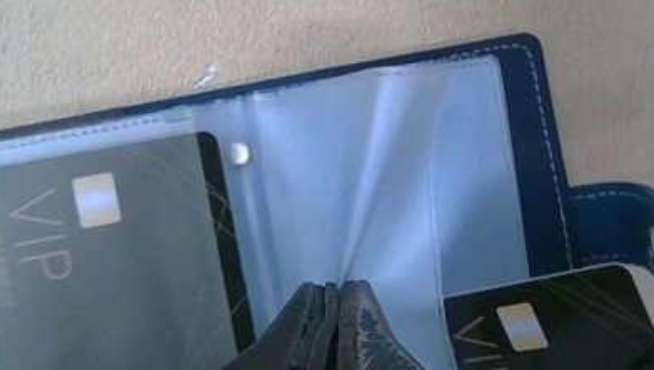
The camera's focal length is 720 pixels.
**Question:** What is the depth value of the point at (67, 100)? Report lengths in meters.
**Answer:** About 0.17 meters.

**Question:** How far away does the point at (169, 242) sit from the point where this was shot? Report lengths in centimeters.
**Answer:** About 16 centimeters.

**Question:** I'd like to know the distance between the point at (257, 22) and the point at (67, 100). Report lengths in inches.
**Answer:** About 2 inches.

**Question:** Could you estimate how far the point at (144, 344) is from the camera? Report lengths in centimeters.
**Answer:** About 16 centimeters.

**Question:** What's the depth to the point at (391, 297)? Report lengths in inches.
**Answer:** About 6 inches.

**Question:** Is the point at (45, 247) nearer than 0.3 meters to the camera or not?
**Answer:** Yes.

